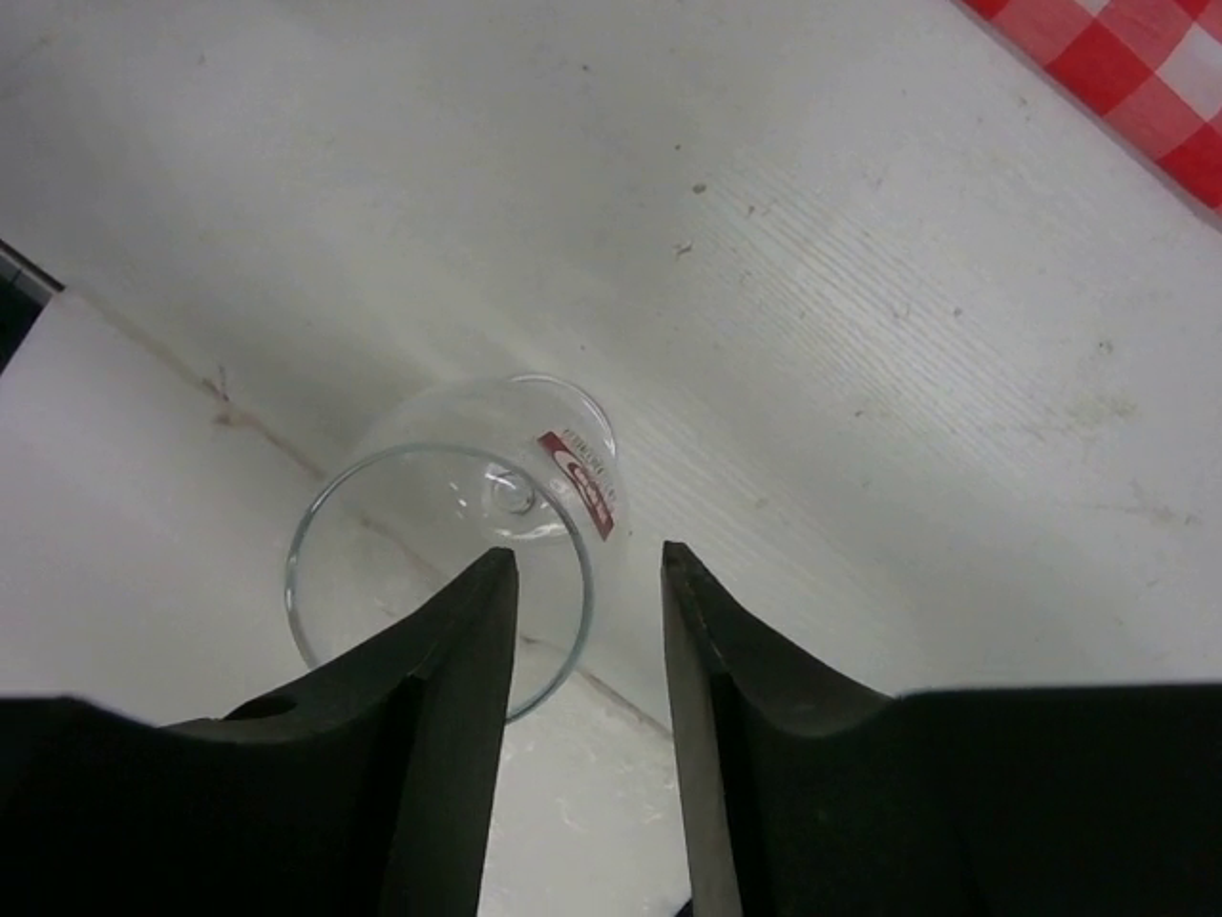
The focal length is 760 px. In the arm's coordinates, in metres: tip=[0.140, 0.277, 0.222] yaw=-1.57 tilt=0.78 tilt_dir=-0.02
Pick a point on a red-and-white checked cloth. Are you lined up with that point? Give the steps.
Red-and-white checked cloth: pixel (1138, 58)
Where the gripper would land if it went straight down: (597, 465)
Error right in the picture ≈ 0.223 m
Error up in the picture ≈ 0.168 m
Picture right, in the arm's axes = (cos(yaw), sin(yaw)) = (cos(-1.57), sin(-1.57)) = (0.001, -1.000)
Picture up, in the arm's axes = (-sin(yaw), cos(yaw)) = (1.000, 0.001)
Move = error right · picture right + error up · picture up = 0.223 · (0.001, -1.000) + 0.168 · (1.000, 0.001) = (0.168, -0.223) m
Target = tip + move = (0.140, 0.277) + (0.168, -0.223) = (0.308, 0.054) m
Distance to move = √(0.168² + (-0.223)²) = 0.279 m
Lined up (within 0.02 m)? 0.279 ≥ 0.02, so no
